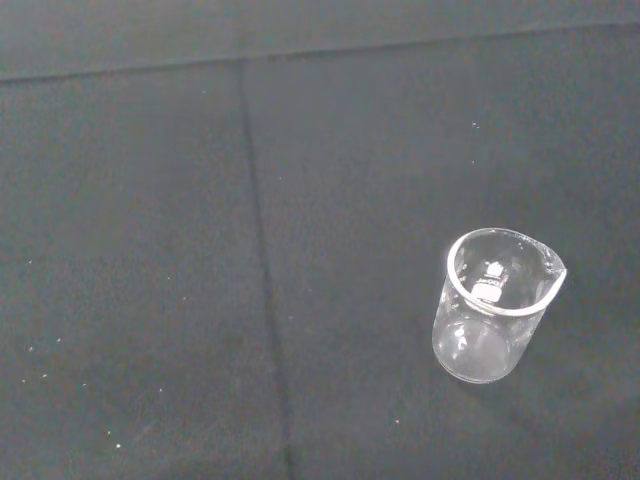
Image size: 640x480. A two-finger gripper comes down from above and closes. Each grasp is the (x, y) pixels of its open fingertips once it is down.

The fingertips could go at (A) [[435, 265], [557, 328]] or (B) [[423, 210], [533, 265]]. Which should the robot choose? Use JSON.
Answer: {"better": "A", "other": "finger_hits_object"}

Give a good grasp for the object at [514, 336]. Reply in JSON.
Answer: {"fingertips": [[423, 272], [566, 328]]}

